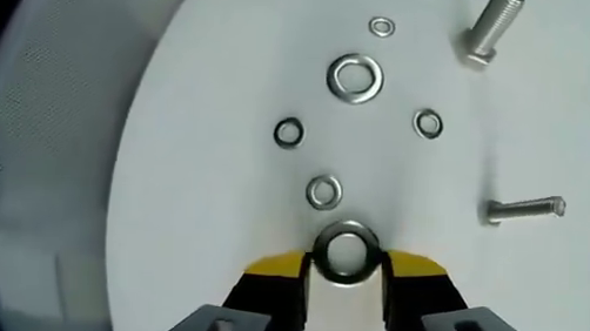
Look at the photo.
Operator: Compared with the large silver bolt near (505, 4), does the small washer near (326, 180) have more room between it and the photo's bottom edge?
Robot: no
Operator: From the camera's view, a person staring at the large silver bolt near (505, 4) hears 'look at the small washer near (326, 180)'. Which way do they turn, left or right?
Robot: left
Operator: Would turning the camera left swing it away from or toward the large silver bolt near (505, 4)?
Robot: away from
